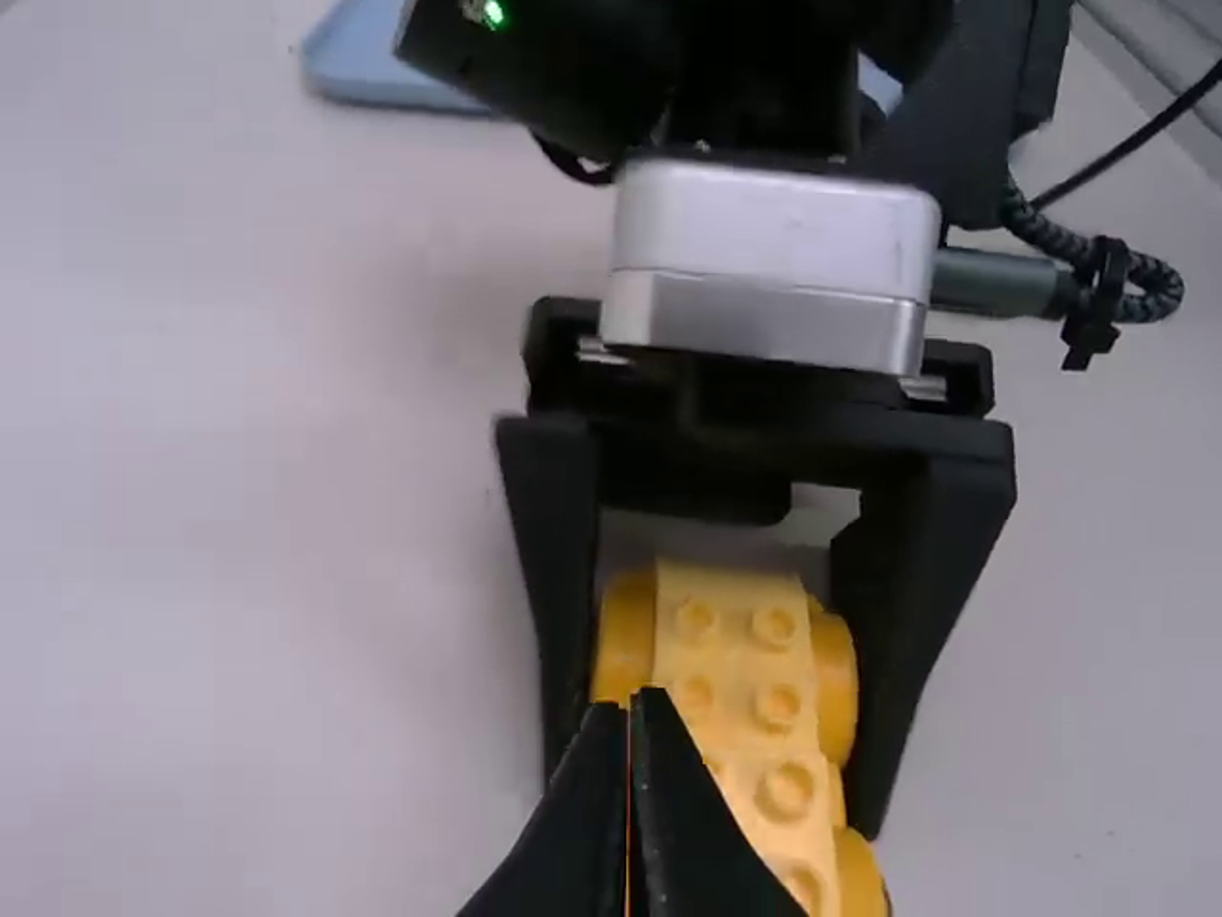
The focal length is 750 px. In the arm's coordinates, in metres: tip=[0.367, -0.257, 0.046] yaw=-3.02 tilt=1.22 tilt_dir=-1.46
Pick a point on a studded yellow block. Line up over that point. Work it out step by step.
Studded yellow block: at (757, 667)
Going straight down, the gripper lands at: (620, 901)
Offset right in the image ≈ 0.026 m
Offset up in the image ≈ 0.032 m
Image right, in the arm's axes = (cos(yaw), sin(yaw)) = (cos(-3.02), sin(-3.02)) = (-0.993, -0.121)
Image up, in the arm's axes = (-sin(yaw), cos(yaw)) = (0.121, -0.993)
Move = offset right * image right + offset up * image up = 0.026 * (-0.993, -0.121) + 0.032 * (0.121, -0.993) = (-0.022, -0.035) m
Target = tip + move = (0.367, -0.257) + (-0.022, -0.035) = (0.345, -0.292) m
Length of the move = sqrt((-0.022)^2 + (-0.035)^2) = 0.041 m
Lined up already (within 0.02 m)? 0.041 >= 0.02, so no
